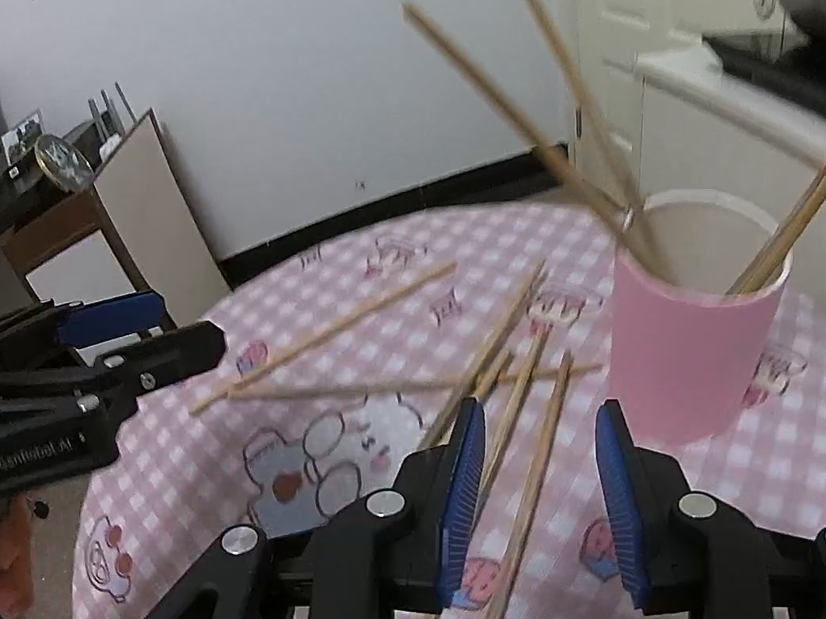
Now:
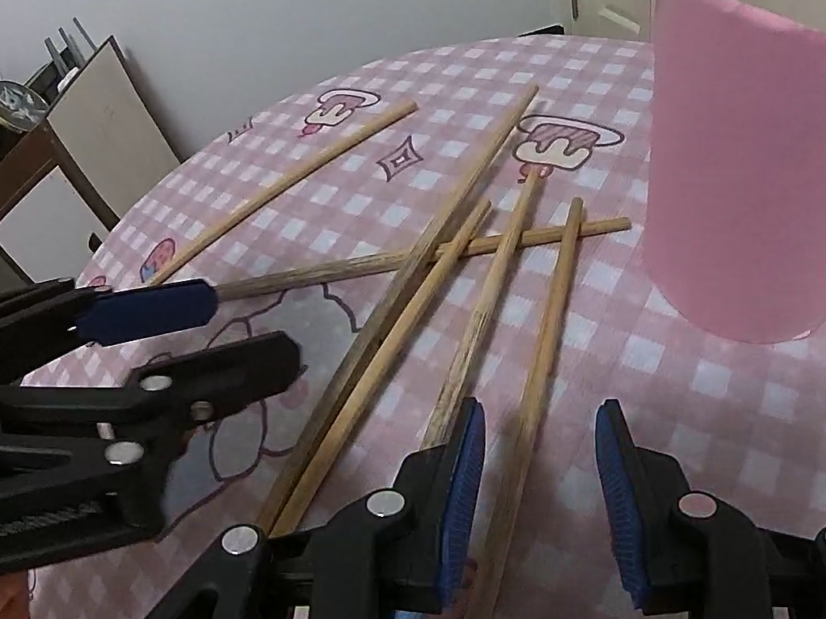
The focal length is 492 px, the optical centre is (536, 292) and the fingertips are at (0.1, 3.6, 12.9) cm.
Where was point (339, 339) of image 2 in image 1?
[411, 432]
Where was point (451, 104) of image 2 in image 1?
[481, 265]
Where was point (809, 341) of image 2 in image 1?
[711, 443]
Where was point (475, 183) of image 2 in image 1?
[501, 333]
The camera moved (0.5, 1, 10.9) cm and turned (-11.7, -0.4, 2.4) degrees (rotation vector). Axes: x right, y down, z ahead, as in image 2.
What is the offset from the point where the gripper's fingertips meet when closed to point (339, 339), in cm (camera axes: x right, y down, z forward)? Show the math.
Same point in image 1: (411, 432)
Lens distortion: small
Without the rotation = (411, 432) rotated by (11.7, 0.4, -2.4) degrees = (423, 333)
Disparity in x = 423 - 339 = 84 px
Pixels from centre = 423 - 536 = -113 px
Depth = (focal length · move right - pixels from centre · move ahead) / disparity = (492 · 0.5 - (-113) · 10.9) / 84 = (246 - (-1231.7)) / 84 = 1477.7 / 84 = 17.6 cm
Right of the camera ≈ -7.5 cm
Down from the camera ≈ 1.8 cm
From the fingertips = (right, down, depth) - fingertips = (-7.5, 1.8, 17.6) - (0.1, 3.6, 12.9) = (-7.6, -1.8, 4.7) cm
Between the fingers? no
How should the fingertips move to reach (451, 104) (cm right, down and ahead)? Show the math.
Same point in image 1: (481, 265)
Lens distortion: too large to triangulate
Depth ≈ 26.0 cm
Right of the camera ≈ -4.8 cm
Down from the camera ≈ -10.7 cm
From the fingertips = (right, down, depth) - fingertips = (-4.8, -10.7, 26.0) - (0.1, 3.6, 12.9) = (-4.9, -14.3, 13.1) cm
Between the fingers? no
